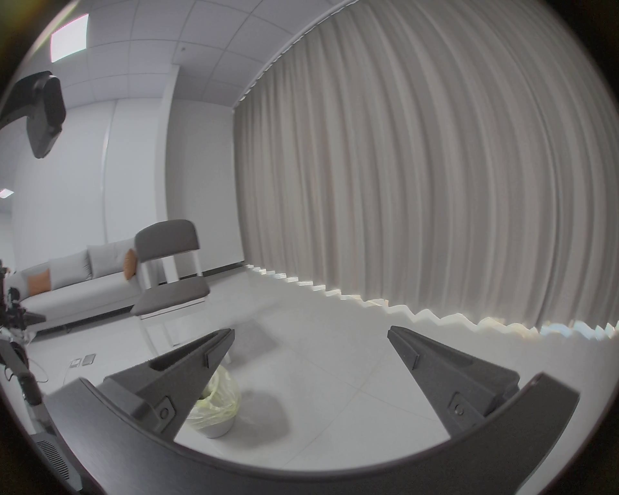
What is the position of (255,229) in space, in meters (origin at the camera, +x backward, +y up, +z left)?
(-2.328, 0.252, 0.775)

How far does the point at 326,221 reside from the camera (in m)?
1.405

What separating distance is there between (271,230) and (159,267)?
1.589 meters

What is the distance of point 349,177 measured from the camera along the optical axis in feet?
3.904

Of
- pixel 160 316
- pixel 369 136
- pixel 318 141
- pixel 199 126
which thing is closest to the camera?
pixel 160 316

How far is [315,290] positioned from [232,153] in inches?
104.11

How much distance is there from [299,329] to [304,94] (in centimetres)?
209.3

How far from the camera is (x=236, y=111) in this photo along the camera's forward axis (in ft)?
7.591

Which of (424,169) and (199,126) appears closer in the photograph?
(424,169)

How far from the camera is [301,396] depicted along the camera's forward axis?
1.827ft

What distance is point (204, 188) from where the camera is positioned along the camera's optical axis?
2266mm

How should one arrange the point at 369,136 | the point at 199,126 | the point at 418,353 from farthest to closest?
the point at 199,126
the point at 369,136
the point at 418,353

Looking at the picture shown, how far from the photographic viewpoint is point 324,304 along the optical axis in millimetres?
1338

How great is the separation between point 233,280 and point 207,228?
3.136 ft

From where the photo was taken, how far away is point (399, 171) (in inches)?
36.08

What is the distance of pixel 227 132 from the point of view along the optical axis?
240.8 centimetres

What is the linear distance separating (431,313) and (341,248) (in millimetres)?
817

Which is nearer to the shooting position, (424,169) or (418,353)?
(418,353)

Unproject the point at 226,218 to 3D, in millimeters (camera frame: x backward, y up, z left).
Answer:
(-2548, 467, 1354)

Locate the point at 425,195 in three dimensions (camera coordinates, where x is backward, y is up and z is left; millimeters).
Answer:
(-817, 298, -664)

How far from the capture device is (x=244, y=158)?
2270 mm

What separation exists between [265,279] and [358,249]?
1.313 meters

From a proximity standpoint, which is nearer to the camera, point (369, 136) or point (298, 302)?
point (369, 136)
